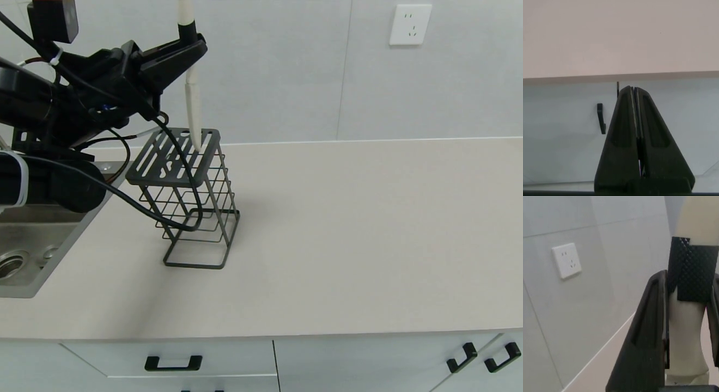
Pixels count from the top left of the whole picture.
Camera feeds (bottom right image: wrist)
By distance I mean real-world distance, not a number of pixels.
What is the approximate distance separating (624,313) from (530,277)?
0.445m

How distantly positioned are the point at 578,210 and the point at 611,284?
27.9 cm

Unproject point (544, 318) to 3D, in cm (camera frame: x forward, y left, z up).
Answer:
(56.7, 17.1, -5.4)

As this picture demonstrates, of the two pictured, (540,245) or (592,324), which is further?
(592,324)

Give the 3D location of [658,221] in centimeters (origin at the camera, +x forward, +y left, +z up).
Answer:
(128.6, -21.8, 42.1)

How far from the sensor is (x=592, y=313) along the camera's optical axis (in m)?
0.736

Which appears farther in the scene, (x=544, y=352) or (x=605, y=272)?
(x=605, y=272)

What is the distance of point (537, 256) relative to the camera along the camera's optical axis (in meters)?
0.559

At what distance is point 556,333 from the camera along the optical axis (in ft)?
1.960

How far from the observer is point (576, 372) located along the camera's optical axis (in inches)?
25.66

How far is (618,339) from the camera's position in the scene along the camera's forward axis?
837 mm

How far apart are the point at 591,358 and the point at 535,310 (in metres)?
0.252

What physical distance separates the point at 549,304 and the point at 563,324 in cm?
7.1

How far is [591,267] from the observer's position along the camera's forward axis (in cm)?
73.6

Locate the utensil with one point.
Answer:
(699,204)

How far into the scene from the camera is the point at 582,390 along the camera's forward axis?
1.984 ft

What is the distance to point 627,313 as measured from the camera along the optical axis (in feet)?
3.088
